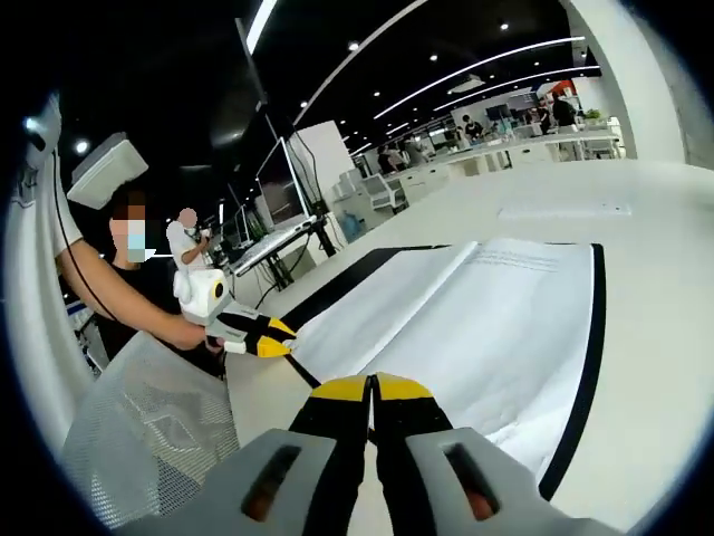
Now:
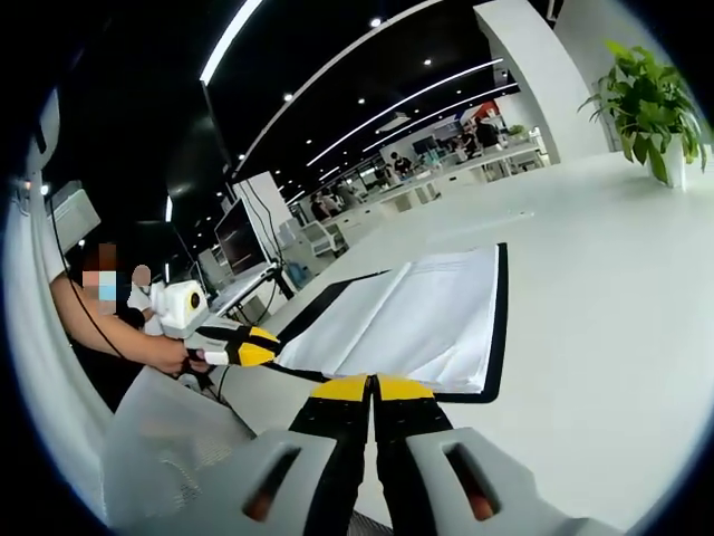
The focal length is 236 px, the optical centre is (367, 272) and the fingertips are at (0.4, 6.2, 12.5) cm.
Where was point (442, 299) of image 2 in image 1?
[520, 306]
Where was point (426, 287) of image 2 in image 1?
[498, 283]
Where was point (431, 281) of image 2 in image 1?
[504, 277]
